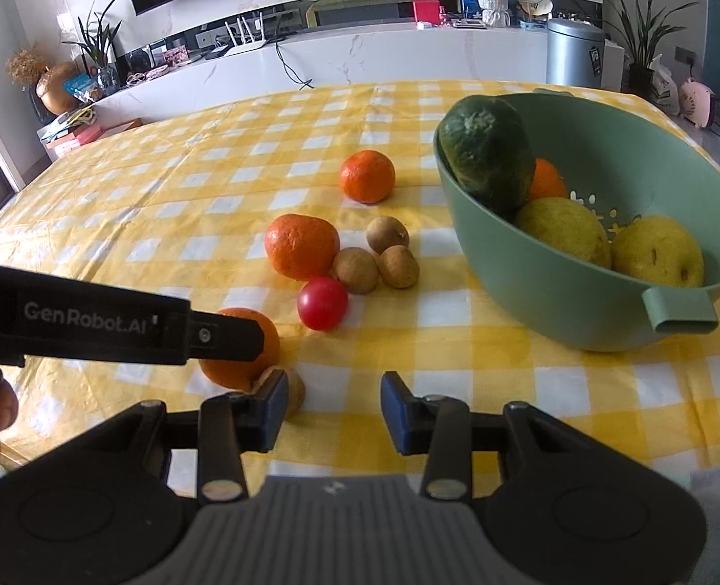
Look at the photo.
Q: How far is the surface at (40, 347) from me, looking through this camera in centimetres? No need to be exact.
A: 7
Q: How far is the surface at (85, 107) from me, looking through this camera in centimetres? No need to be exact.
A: 163
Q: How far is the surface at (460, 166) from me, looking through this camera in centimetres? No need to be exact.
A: 12
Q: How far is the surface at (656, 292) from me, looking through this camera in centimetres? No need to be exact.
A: 11
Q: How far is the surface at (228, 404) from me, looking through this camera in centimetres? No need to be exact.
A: 9
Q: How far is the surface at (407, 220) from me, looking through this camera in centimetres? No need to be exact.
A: 28
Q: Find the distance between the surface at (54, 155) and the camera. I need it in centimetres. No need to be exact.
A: 186
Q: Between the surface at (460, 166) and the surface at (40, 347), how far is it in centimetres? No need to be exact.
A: 13
